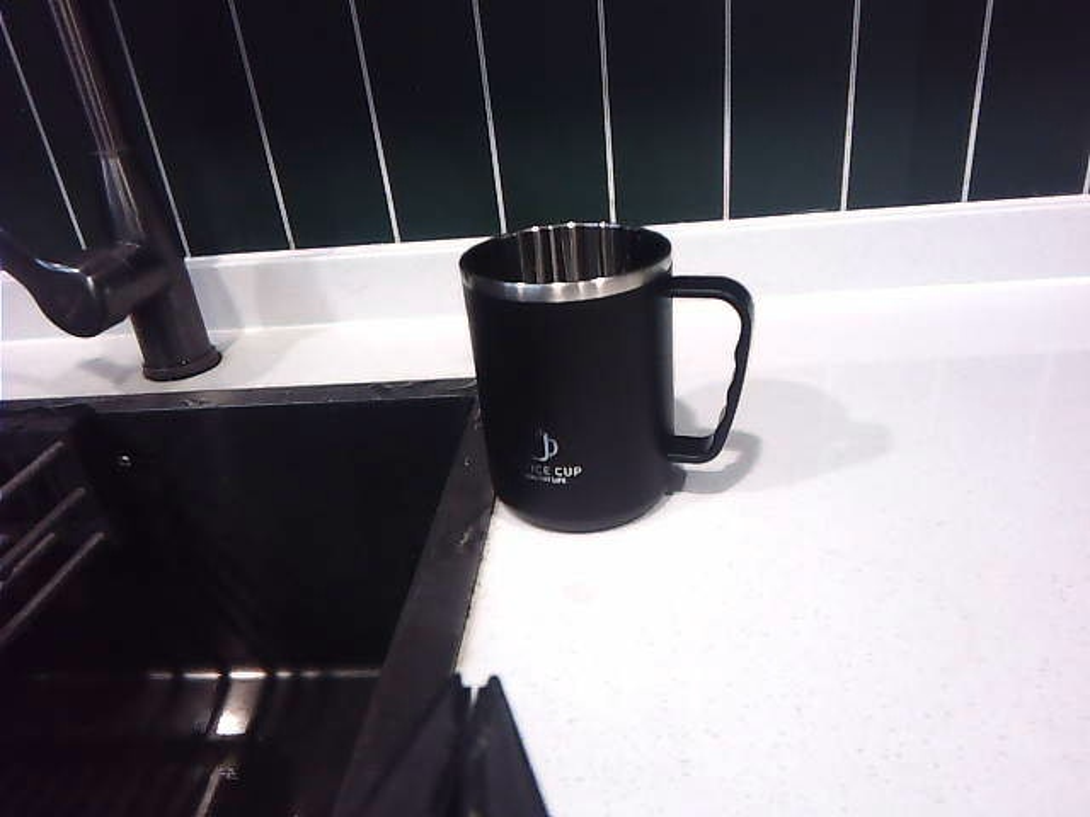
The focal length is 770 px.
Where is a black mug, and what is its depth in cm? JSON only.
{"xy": [586, 377], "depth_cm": 28.7}
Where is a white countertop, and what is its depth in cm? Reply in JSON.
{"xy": [850, 560], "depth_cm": 29.3}
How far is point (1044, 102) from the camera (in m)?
0.487
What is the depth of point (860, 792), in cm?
21.1
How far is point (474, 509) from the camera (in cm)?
33.9
